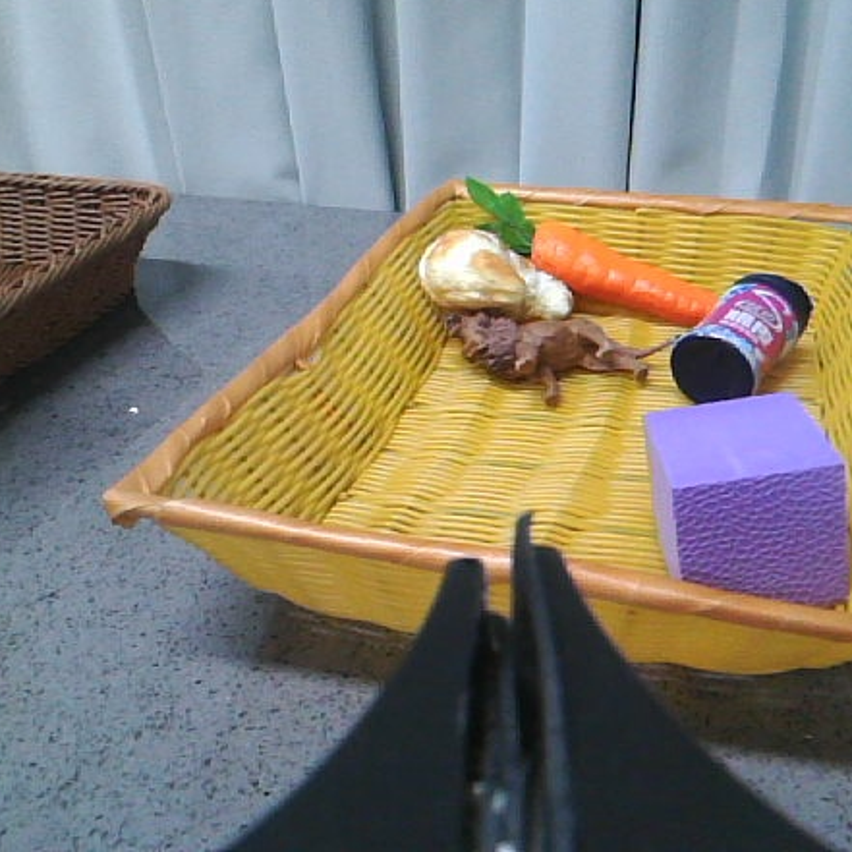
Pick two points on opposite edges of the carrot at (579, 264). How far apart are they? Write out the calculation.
Real size ~ 3.2 cm
Endpoints: (570, 284), (592, 239)
Size in pixels = sqrt((592 - 570)**2 + (284 - 239)**2) = 50 px
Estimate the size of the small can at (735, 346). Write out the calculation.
Real size ~ 8.7 cm
Endpoints: (687, 395), (797, 284)
Size in pixels = sqrt((797 - 687)**2 + (395 - 284)**2) = 156 px
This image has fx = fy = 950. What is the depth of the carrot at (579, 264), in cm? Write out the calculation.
Depth = focal length * real size / size in pixels = 950 * 3.2 / 50 = 60.8 cm
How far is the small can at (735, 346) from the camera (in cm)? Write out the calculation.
Depth = focal length * real size / size in pixels = 950 * 8.7 / 156 = 53.0 cm
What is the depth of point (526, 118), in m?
0.74
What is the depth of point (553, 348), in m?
0.52
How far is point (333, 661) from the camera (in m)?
0.36
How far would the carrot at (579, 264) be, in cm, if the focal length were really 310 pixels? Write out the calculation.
Depth = focal length * real size / size in pixels = 310 * 3.2 / 50 = 19.8 cm
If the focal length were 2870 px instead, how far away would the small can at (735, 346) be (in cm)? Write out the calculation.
Depth = focal length * real size / size in pixels = 2870 * 8.7 / 156 = 160.1 cm
